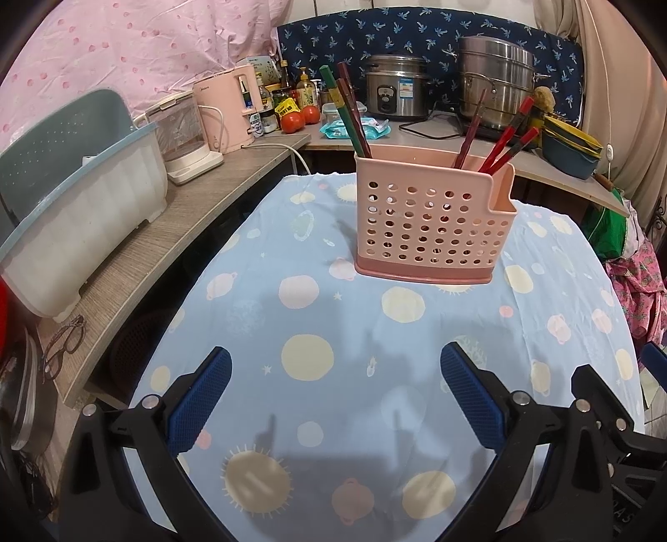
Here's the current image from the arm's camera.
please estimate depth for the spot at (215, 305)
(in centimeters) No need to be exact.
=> Maybe 30 centimeters.
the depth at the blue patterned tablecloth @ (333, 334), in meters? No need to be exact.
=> Around 0.26 meters.
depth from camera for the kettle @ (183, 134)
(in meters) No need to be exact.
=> 0.60 meters or so.
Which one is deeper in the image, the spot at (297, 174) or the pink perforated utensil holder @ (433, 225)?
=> The spot at (297, 174) is further.
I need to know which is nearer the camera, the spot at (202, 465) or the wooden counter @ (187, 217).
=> The closer one is the spot at (202, 465).
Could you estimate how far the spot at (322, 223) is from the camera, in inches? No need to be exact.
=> 15 inches, roughly.
